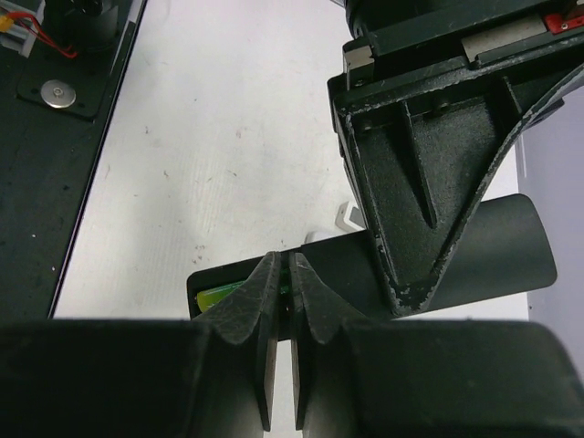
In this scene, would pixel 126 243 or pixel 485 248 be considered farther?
pixel 126 243

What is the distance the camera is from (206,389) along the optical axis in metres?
0.04

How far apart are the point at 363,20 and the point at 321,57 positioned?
406 mm

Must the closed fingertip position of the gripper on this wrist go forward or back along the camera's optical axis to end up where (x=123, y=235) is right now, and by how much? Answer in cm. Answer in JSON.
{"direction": "forward", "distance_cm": 20.9}

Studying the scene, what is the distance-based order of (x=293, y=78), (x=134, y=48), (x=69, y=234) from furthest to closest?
(x=293, y=78) → (x=134, y=48) → (x=69, y=234)

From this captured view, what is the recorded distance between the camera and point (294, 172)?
46.7 centimetres

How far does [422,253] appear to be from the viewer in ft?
0.45

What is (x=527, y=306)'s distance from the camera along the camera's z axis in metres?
0.63

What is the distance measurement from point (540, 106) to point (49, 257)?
376mm

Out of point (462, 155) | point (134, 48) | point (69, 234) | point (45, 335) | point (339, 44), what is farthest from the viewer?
point (339, 44)

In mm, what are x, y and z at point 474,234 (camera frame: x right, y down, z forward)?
(72, 7, 139)

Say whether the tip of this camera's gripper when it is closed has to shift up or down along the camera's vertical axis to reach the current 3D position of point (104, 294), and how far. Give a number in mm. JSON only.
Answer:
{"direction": "down", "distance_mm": 54}

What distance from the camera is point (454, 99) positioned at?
0.14m

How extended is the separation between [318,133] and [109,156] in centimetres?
26.6

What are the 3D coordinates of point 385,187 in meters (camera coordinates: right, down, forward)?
(0.037, -0.012, 0.140)

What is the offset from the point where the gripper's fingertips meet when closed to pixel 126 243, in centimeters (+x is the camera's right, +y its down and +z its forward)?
(-16.1, 0.7, 20.9)

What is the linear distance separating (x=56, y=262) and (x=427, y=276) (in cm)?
33.0

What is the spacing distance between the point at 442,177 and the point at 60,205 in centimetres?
34.2

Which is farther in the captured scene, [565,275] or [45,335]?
[565,275]

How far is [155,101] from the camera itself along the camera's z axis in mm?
405

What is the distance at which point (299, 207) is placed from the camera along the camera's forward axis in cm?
45.9

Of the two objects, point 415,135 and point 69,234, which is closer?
point 415,135

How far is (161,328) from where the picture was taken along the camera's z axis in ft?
0.11

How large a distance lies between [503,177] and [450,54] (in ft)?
2.12

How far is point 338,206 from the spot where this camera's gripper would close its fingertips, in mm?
346

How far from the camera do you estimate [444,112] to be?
13.8cm

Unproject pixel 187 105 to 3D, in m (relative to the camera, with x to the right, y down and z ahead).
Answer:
(-0.121, -0.132, 0.422)
